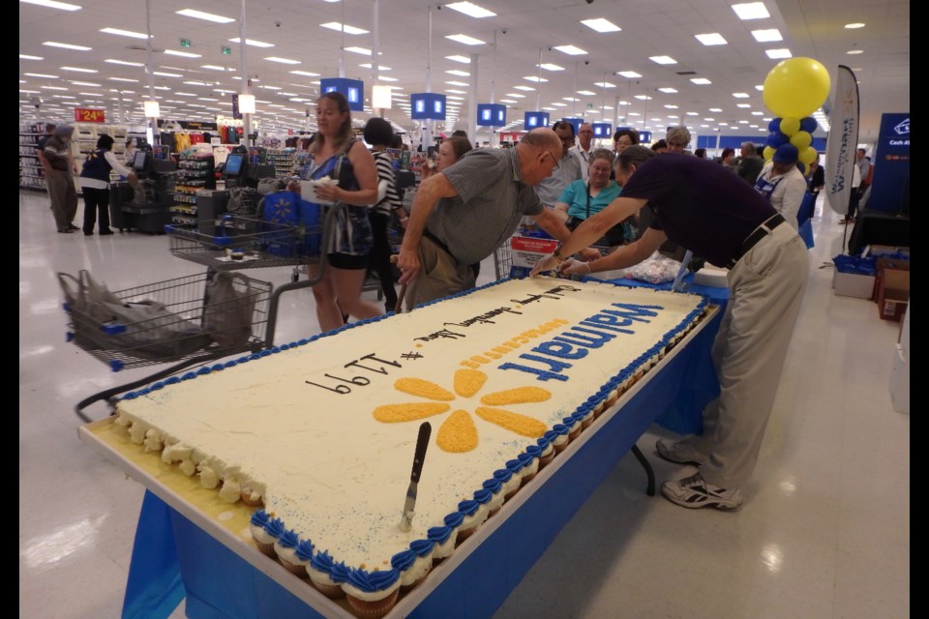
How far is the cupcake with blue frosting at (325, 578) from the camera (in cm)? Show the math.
Edges: (317, 552), (335, 599)
Physical size ≈ 8.1 cm
Size in the image = √((335 - 317)² + (599 - 552)²) = 50 px
Focal length ≈ 570 px
Distance from the camera = focal length · physical size / size in the image = 570 · 8.1 / 50 = 92.3 cm
